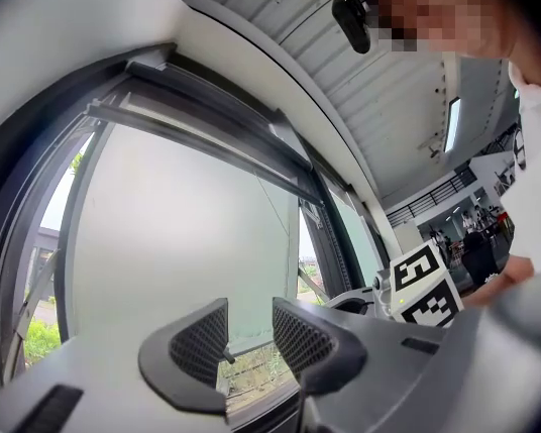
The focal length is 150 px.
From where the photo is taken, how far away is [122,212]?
0.907 feet

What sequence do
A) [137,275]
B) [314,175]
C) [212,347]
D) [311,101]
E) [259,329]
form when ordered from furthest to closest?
[311,101] → [314,175] → [259,329] → [137,275] → [212,347]

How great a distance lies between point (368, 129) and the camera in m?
1.726

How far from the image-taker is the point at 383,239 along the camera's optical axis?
2558 mm

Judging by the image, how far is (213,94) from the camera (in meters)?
0.394

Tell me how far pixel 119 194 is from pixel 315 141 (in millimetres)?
1671

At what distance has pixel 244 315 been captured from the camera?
48.1 cm

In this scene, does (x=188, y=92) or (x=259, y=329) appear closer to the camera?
(x=188, y=92)

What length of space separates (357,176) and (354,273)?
6.907 ft

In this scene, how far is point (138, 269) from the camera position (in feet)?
0.930

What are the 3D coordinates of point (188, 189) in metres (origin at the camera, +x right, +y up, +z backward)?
(-0.248, 0.086, -0.418)

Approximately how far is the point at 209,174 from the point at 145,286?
1.288ft

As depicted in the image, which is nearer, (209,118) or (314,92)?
(209,118)

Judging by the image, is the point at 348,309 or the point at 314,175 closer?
the point at 348,309

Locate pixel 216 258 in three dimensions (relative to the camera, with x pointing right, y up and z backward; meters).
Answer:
(-0.170, -0.135, -0.450)

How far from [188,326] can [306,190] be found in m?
0.742

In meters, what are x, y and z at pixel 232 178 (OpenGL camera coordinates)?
(-0.139, 0.145, -0.547)

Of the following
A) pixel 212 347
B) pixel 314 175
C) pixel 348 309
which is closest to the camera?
pixel 212 347

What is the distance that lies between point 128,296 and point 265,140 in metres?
0.671

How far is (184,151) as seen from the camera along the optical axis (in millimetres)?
423

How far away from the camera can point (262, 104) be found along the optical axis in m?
1.077

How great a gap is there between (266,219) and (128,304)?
0.559 meters

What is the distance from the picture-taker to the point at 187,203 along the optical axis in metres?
0.410
